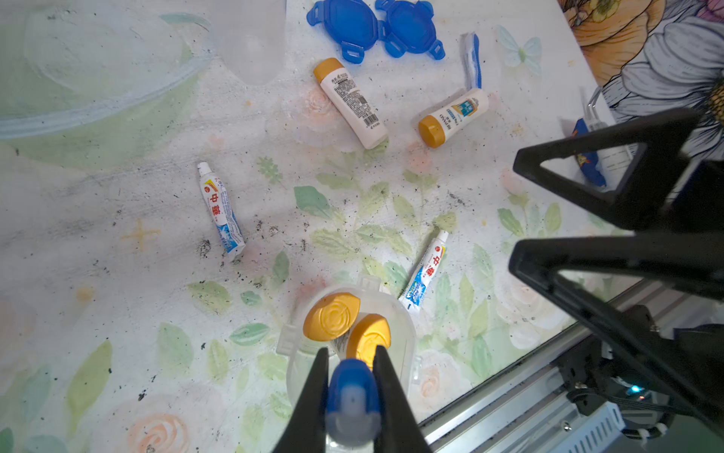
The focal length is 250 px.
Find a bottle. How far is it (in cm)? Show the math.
Pixel: (333, 76)
Opposite edges: (322, 61), (380, 143)
Span in the image = sqrt((380 - 322)**2 + (143 - 61)**2) = 100 px
True span ~ 12.4 cm
Depth = focal length * true span / span in the image = 250 * 12.4 / 100 = 31.0 cm
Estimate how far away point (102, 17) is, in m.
0.287
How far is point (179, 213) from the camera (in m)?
0.264
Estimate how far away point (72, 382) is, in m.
0.214
